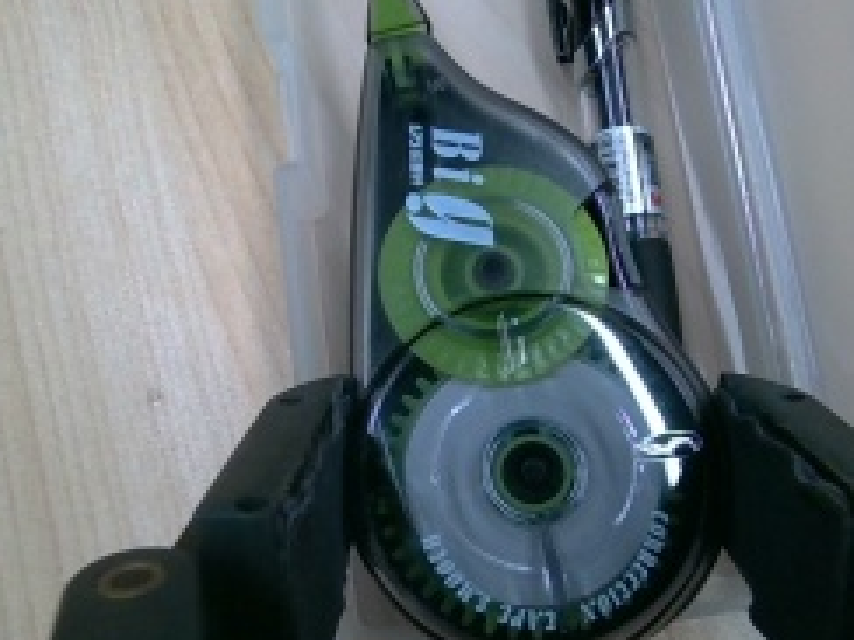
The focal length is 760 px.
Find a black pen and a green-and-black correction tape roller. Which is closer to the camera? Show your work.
Black pen: at (596, 22), depth ≈ 13.0 cm
Green-and-black correction tape roller: at (537, 540), depth ≈ 8.5 cm
Compare the depths: 8.5 < 13.0
Answer: green-and-black correction tape roller
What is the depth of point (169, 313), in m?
0.131
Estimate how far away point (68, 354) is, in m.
0.129
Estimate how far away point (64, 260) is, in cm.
13.2
